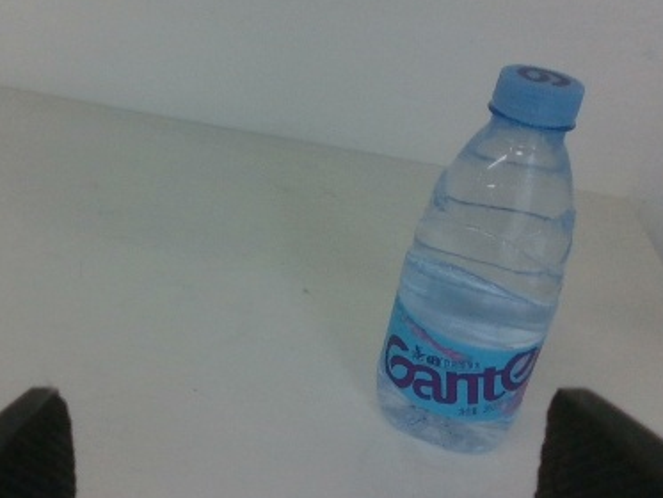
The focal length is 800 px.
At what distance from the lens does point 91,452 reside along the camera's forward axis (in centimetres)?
32.4

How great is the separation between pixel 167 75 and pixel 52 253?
0.791 ft

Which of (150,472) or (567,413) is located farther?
(150,472)

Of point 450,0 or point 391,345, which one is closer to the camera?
point 391,345

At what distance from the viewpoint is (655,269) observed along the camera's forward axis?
0.562 metres

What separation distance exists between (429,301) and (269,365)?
0.098 meters

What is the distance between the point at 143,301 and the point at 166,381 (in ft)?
0.208

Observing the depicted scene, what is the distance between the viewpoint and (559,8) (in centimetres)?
59.1

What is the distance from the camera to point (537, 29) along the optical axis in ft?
1.968

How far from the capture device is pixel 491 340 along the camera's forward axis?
33.1 centimetres

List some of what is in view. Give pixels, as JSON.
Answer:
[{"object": "water bottle", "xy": [482, 262]}]

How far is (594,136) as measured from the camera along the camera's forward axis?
0.638m

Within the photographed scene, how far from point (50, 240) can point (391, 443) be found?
0.226 meters

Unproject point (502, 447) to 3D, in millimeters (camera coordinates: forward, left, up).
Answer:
(375, -77, -89)

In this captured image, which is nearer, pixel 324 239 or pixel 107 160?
pixel 324 239

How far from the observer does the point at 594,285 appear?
52.4 centimetres

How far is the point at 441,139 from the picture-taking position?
648 mm

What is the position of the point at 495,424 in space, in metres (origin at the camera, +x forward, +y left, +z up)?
(0.357, -0.070, -0.075)
